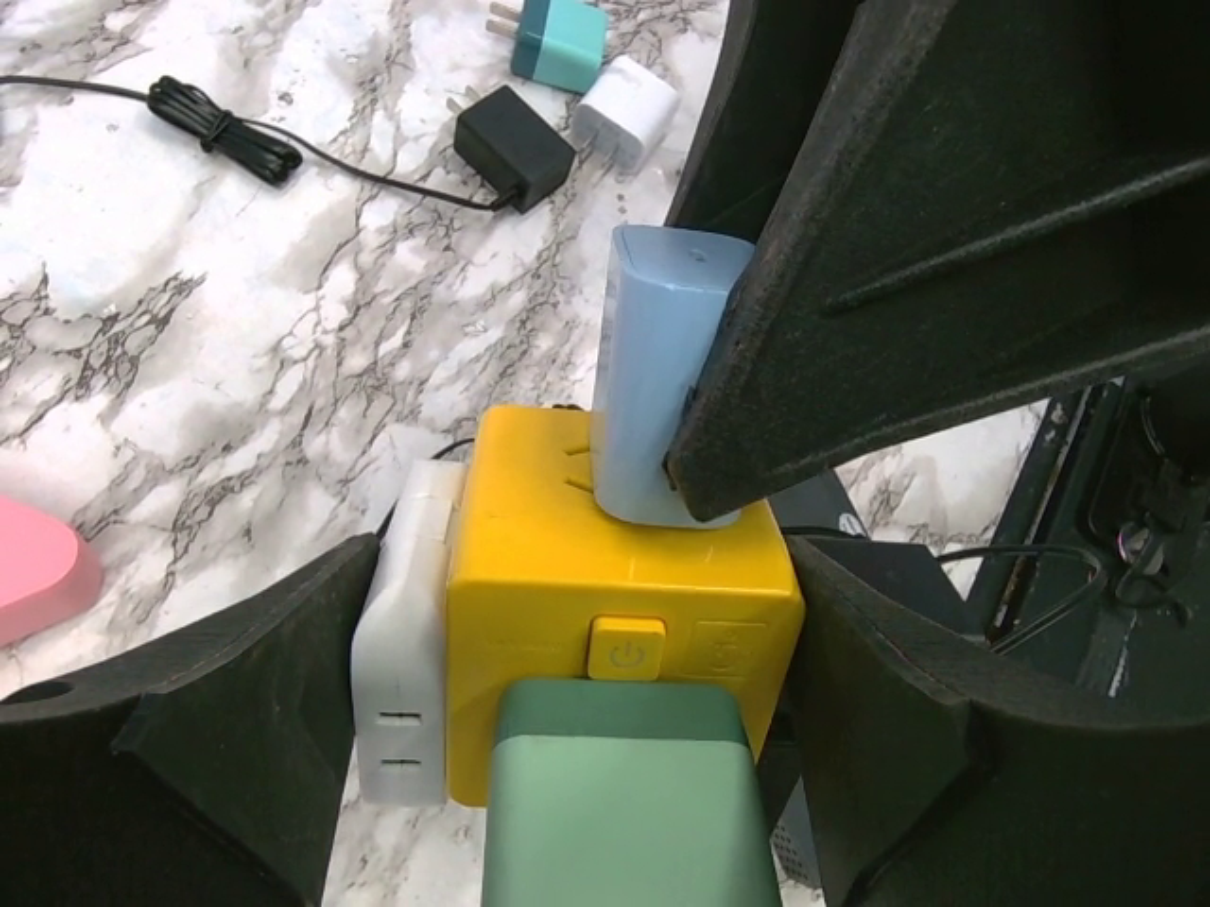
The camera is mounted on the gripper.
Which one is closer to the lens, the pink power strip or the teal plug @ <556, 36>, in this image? The pink power strip.
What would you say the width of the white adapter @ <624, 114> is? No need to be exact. Roughly 44 millimetres.
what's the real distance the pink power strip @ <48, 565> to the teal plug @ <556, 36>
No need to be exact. Roughly 324 millimetres.
